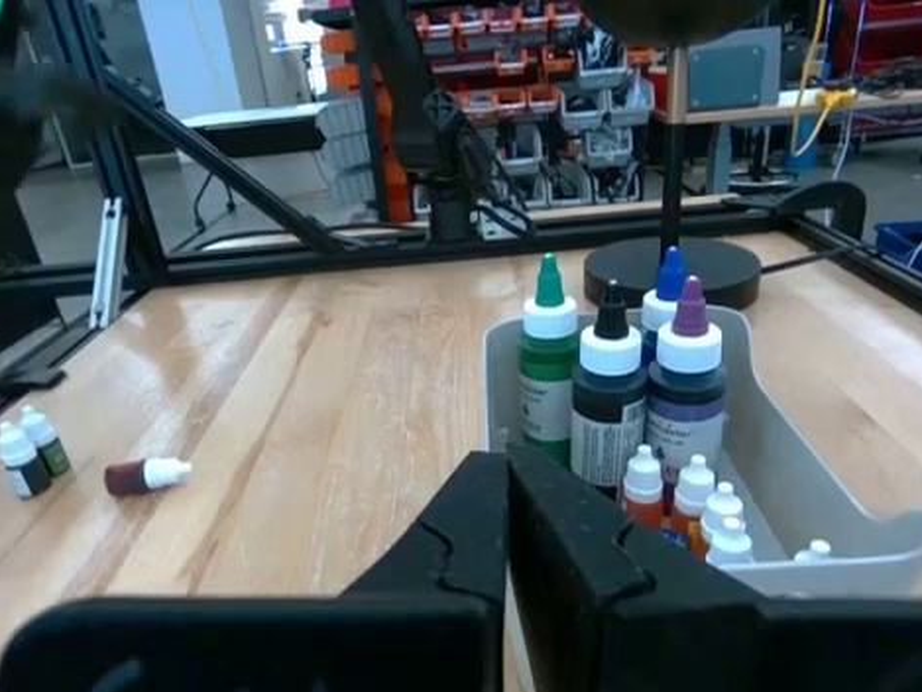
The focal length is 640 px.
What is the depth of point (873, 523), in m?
0.22
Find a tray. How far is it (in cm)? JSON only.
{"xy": [803, 508], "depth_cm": 26.7}
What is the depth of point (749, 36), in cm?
187.5
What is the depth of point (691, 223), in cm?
68.5
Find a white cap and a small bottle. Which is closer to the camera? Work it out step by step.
White cap: pixel (641, 482), depth: about 29.2 cm
Small bottle: pixel (38, 429), depth: about 39.5 cm
Comparison: 29.2 < 39.5
Closer: white cap
